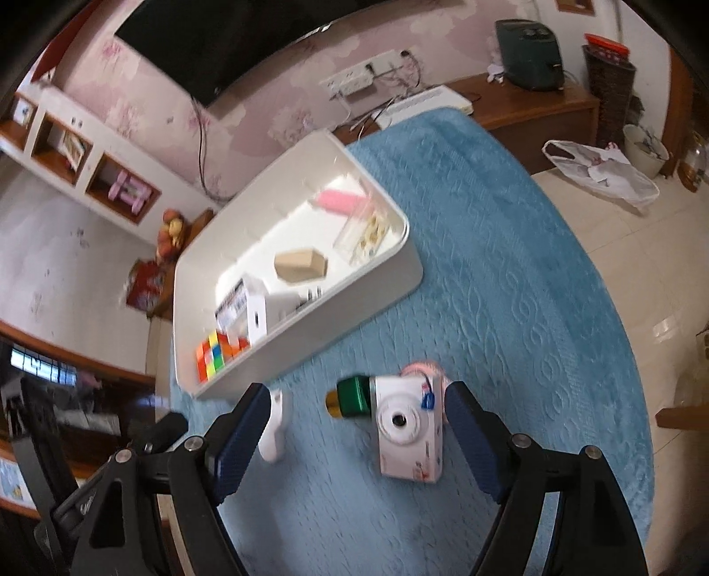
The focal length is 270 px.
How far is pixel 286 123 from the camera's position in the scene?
2.998 feet

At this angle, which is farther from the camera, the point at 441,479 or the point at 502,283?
the point at 502,283

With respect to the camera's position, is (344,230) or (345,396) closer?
(345,396)

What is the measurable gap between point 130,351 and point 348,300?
2.397 meters

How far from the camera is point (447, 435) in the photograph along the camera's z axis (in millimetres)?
205

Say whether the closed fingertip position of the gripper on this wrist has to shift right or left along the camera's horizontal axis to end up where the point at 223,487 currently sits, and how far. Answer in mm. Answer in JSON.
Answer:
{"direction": "left", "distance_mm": 42}

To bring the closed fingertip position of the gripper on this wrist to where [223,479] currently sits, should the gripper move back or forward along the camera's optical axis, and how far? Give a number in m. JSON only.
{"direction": "back", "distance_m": 0.065}

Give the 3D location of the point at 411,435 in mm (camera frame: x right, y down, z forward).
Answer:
(39, 91, 187)

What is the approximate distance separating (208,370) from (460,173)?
0.386 metres

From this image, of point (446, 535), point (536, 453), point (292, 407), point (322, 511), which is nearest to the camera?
point (536, 453)

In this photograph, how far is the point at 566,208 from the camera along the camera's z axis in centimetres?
78.4

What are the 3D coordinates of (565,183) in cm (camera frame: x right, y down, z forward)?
(86.3, -54.3, 80.4)

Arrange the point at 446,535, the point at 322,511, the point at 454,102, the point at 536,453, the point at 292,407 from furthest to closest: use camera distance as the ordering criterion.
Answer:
the point at 454,102
the point at 292,407
the point at 322,511
the point at 446,535
the point at 536,453

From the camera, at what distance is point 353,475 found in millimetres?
229

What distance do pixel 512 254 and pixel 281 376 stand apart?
282 mm

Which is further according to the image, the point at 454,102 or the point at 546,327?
the point at 454,102

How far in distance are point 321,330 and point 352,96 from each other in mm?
1067

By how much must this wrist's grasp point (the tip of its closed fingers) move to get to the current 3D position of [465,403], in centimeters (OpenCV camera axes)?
(3.8, -0.3, -3.7)

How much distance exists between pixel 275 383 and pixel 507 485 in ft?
0.952

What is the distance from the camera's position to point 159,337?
1.877m

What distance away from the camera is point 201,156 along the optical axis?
3.041ft

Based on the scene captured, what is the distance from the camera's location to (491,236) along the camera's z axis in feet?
0.797

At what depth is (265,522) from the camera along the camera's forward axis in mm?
249

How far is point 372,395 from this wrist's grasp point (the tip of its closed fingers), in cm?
9.0

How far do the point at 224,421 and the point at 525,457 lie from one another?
0.322 ft

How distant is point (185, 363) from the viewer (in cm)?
30.0

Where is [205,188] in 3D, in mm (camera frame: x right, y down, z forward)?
(-750, -611, 1084)
